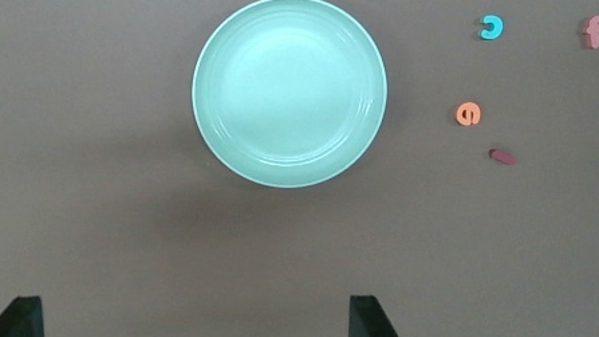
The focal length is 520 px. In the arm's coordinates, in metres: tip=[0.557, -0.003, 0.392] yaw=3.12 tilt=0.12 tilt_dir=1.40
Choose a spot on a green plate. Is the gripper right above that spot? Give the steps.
Green plate: pixel (290, 81)
Where the gripper would land: (226, 94)
Error right in the picture ≈ 0.067 m
Error up in the picture ≈ 0.013 m
Picture right, in the arm's axes = (cos(yaw), sin(yaw)) = (cos(3.12), sin(3.12)) = (-1.000, 0.022)
Picture up, in the arm's axes = (-sin(yaw), cos(yaw)) = (-0.022, -1.000)
Move = error right × picture right + error up × picture up = 0.067 × (-1.000, 0.022) + 0.013 × (-0.022, -1.000) = (-0.067, -0.012) m
New position = tip + move = (0.557, -0.003) + (-0.067, -0.012) = (0.490, -0.015) m
Length of the move = √((-0.067)² + (-0.012)²) = 0.068 m
Lined up (within 0.02 m)? 0.068 ≥ 0.02, so no
